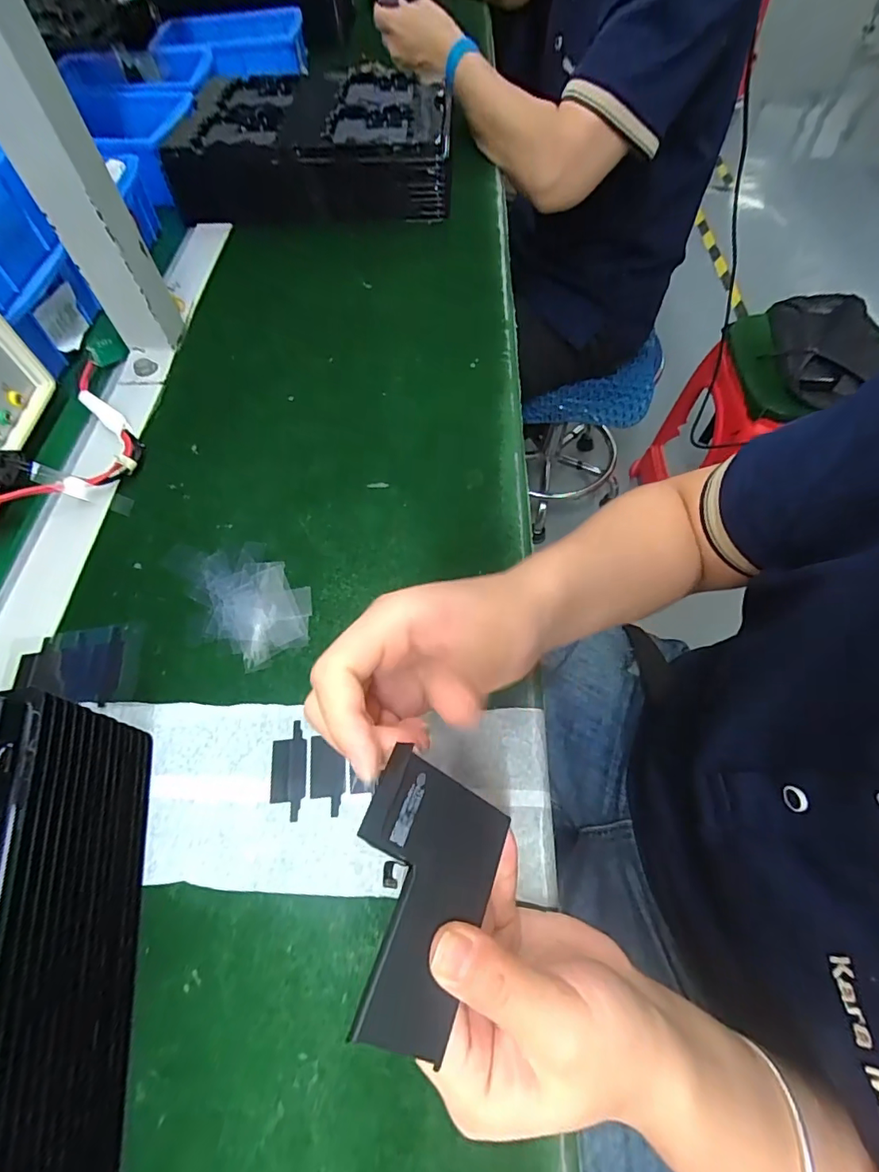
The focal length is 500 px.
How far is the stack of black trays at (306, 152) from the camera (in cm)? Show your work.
Edge pixels: (161, 146), (449, 143)
Actual size ≈ 32.1 cm
Size in the image = √((449 - 161)² + (146 - 143)²) = 288 px
Depth = focal length × actual size / size in the image = 500 × 32.1 / 288 = 55.7 cm
